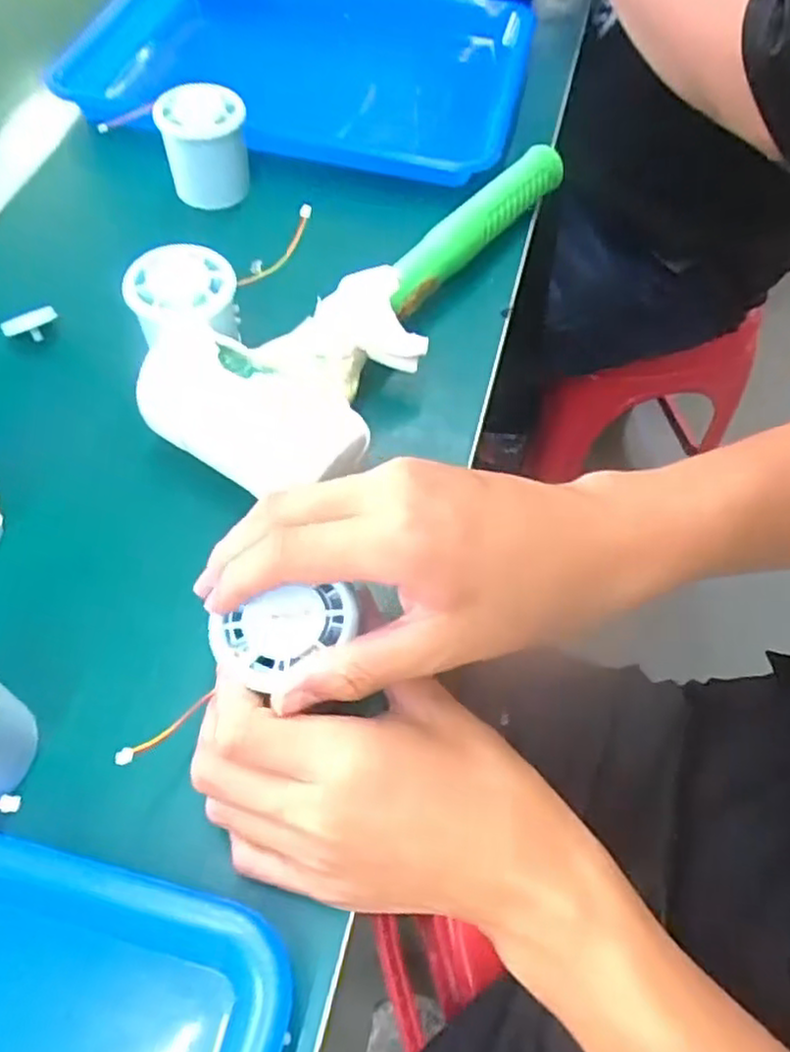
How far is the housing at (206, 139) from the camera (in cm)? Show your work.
Opposite edges: (201, 82), (201, 210)
True size ≈ 8.6 cm
Size in pixels = 210 - 82 = 128 px
Focal length ≈ 730 px
Depth = focal length × true size / size in pixels = 730 × 8.6 / 128 = 49.0 cm
